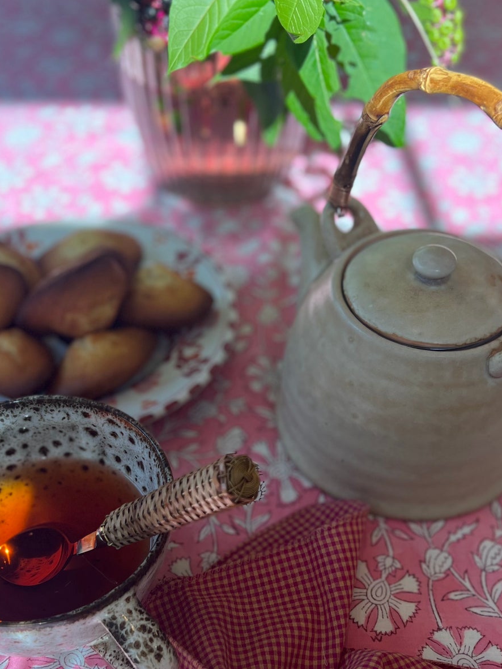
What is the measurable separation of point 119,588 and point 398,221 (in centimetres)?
54

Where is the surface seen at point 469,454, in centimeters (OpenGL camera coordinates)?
(14, -8, -52)

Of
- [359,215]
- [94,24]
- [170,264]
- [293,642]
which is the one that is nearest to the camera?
[293,642]

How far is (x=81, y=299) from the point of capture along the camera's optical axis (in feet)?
1.99

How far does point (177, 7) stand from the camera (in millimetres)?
488

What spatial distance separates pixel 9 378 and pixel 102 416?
126mm

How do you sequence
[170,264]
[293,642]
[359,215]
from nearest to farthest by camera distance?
[293,642]
[359,215]
[170,264]

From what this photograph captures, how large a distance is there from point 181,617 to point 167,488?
12 centimetres

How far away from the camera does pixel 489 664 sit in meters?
0.48

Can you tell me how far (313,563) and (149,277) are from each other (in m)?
0.27

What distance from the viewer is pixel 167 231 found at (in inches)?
28.7

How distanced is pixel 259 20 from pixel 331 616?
0.38m

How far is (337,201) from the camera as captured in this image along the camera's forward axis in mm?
559

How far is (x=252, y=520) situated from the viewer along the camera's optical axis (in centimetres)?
57

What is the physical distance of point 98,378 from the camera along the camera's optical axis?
23.2 inches

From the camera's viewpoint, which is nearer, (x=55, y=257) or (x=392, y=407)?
(x=392, y=407)

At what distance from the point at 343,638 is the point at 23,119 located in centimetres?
70

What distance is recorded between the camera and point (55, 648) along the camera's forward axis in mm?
403

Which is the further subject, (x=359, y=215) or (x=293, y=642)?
(x=359, y=215)

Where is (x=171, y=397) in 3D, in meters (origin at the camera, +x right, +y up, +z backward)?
(-0.06, -0.05, -0.59)

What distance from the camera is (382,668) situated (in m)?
0.44

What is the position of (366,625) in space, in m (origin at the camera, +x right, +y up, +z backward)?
(0.07, -0.18, -0.50)

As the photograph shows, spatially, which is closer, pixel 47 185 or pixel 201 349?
pixel 201 349
